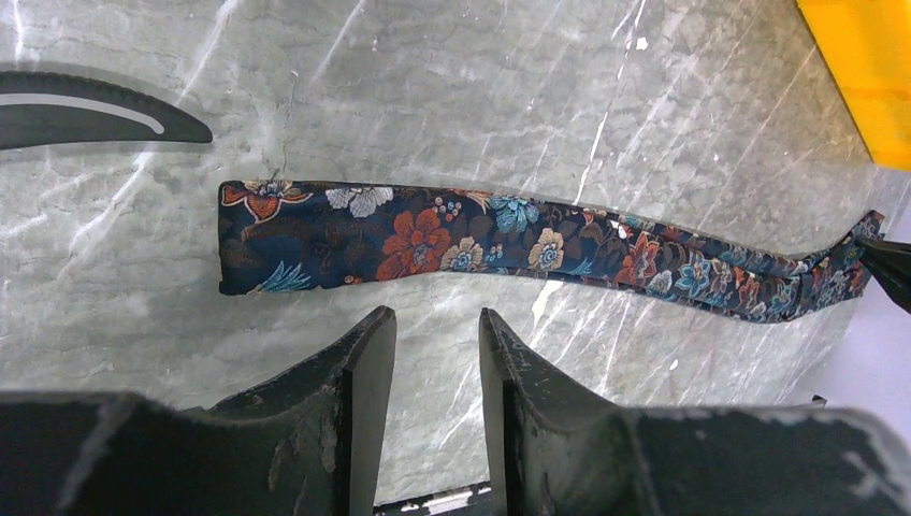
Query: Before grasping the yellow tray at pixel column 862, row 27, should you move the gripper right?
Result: yes
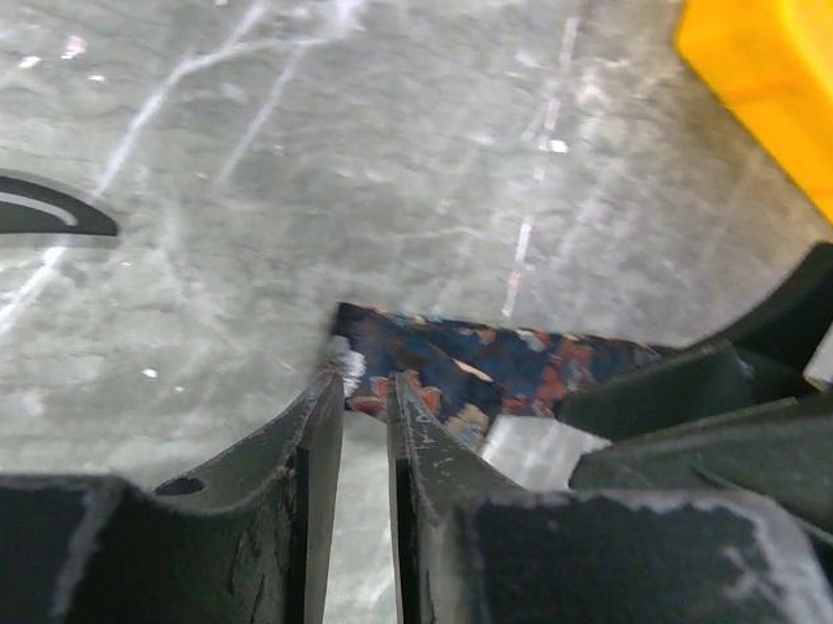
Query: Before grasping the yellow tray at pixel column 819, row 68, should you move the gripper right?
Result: yes
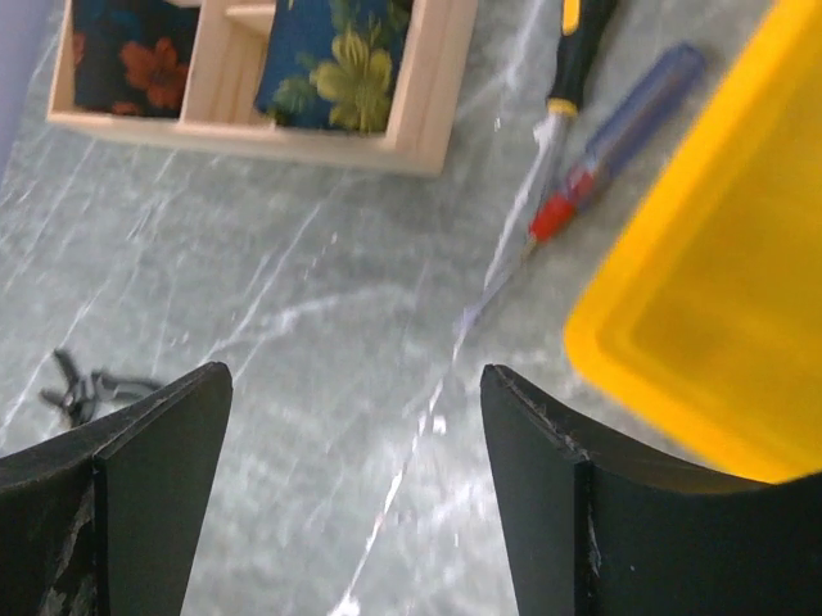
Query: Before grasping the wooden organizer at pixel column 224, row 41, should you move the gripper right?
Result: no
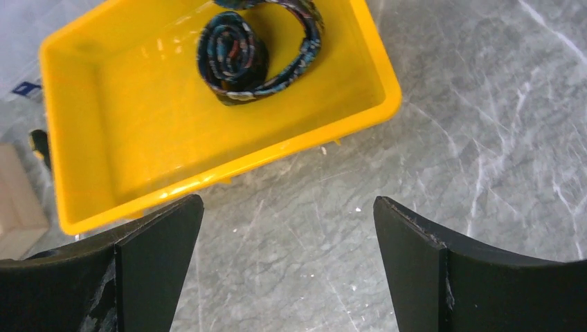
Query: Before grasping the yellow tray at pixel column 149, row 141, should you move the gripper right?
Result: no
